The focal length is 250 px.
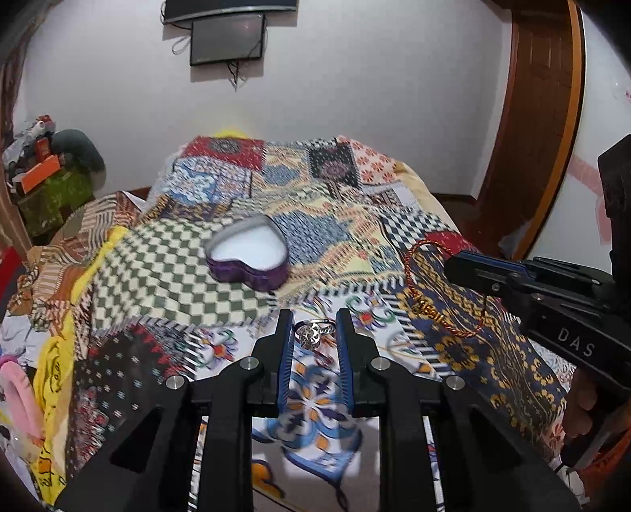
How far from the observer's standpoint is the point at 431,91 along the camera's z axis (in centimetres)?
128.5

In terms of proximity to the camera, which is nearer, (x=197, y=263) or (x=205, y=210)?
(x=197, y=263)

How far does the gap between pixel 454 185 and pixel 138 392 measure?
231.9cm

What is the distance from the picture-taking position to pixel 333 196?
0.49 meters

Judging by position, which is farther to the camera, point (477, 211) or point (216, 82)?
point (477, 211)

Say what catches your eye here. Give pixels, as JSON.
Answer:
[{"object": "silver ring", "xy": [314, 332]}]

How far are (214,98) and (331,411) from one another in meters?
1.50

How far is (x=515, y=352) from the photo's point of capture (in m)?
0.17

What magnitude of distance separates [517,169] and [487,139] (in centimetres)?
44.9

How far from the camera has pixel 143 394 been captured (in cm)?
14.5

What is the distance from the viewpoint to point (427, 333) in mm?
196

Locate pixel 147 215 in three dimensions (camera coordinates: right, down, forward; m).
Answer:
(-0.292, -0.070, 0.352)

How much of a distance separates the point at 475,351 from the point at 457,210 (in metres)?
2.08

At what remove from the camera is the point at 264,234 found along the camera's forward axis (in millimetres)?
306

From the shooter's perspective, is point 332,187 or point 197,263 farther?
point 332,187

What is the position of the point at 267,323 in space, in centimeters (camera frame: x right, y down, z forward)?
(-4.4, 6.3, 21.9)

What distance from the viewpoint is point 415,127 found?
1457 mm

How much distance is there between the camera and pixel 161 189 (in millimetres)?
453
